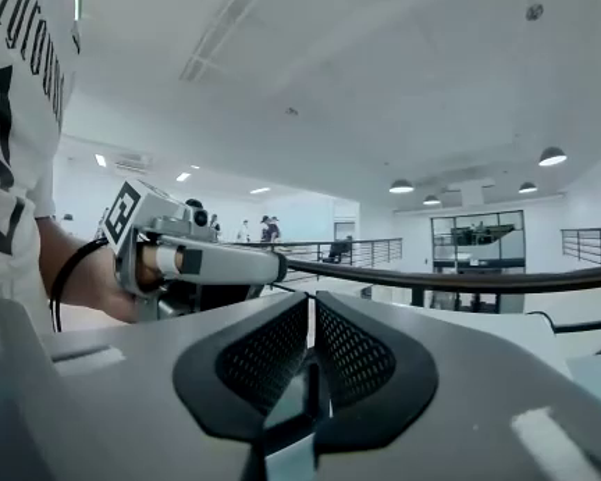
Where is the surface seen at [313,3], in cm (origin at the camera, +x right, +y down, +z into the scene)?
(10.5, -248.8, 135.0)

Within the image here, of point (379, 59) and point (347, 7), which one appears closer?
point (347, 7)

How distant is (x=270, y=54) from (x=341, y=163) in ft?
9.917

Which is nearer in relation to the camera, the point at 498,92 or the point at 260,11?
the point at 260,11

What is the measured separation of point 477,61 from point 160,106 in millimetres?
4773

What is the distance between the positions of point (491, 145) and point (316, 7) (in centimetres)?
531.4

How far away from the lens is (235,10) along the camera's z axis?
4.289 ft

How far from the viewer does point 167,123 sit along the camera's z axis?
2.508 m

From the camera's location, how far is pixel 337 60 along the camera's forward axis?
2.205 m

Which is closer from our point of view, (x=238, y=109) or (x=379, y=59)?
(x=379, y=59)

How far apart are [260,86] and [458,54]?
3.091 meters

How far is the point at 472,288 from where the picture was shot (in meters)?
0.745

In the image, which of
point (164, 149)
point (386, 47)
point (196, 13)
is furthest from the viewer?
point (164, 149)

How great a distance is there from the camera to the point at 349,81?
259.4 centimetres

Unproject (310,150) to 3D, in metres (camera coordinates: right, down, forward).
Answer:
(0.210, -1.873, 4.118)

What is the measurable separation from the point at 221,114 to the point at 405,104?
10.705 ft

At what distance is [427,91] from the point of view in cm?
257.8

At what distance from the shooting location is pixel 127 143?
7.492ft

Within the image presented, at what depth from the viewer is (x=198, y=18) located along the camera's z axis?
1.395 meters

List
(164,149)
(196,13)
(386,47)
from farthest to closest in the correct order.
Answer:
(164,149), (386,47), (196,13)

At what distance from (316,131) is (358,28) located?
2.374 m

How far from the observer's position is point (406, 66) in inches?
84.10

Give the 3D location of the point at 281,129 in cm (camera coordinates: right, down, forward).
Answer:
(-37.9, -206.6, 358.3)
